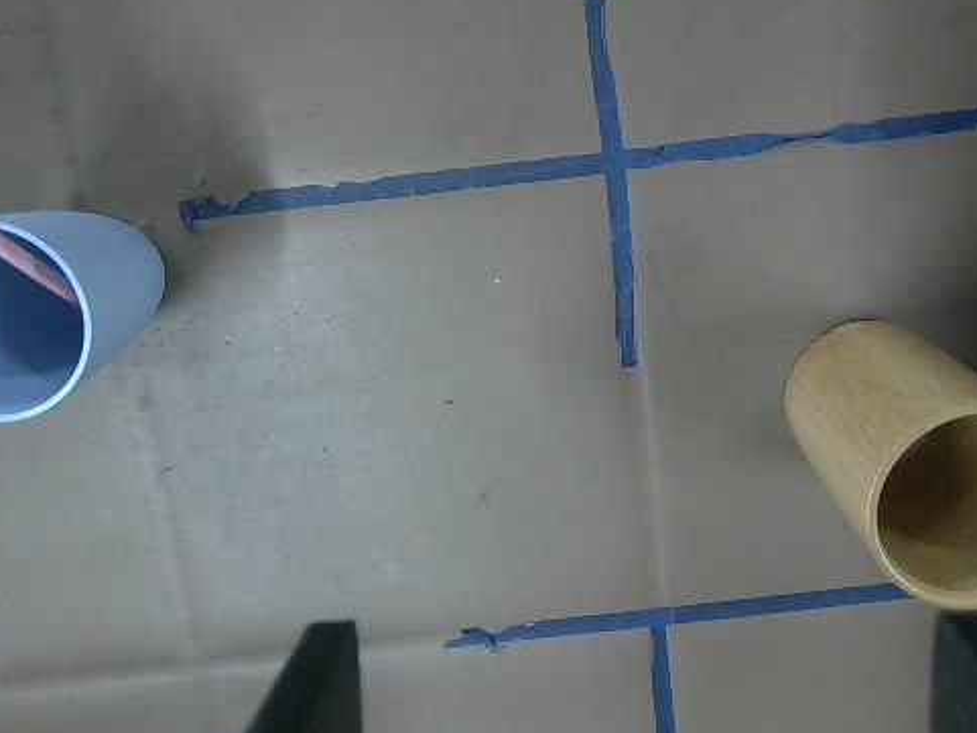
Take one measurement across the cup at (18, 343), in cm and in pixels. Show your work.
Actual span ≈ 8.5 cm
Endpoints: (2, 424), (45, 211)
Span in the image = √((45 - 2)² + (424 - 211)²) = 217 px
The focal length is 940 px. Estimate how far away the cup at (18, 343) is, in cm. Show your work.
Distance from the camera = focal length × actual span / span in the image = 940 × 8.5 / 217 = 36.8 cm
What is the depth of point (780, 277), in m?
0.454
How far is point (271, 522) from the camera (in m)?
0.478
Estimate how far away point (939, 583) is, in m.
0.362
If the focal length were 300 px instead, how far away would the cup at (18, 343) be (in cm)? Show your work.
Distance from the camera = focal length × actual span / span in the image = 300 × 8.5 / 217 = 11.8 cm
